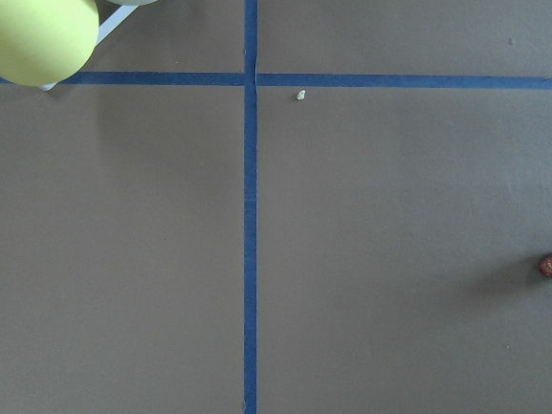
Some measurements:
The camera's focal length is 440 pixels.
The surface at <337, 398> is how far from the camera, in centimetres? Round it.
The distance between the lens and the surface at <337, 398> is 35 centimetres.
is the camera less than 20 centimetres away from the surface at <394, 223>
no
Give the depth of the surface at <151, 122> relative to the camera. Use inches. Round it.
Looking through the camera, the surface at <151, 122> is about 13 inches away.
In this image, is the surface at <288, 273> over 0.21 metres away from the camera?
yes
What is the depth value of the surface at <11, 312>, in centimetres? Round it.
From where the picture was taken, the surface at <11, 312> is about 33 centimetres away.
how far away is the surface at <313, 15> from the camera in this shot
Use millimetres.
The surface at <313, 15> is at a depth of 347 millimetres.
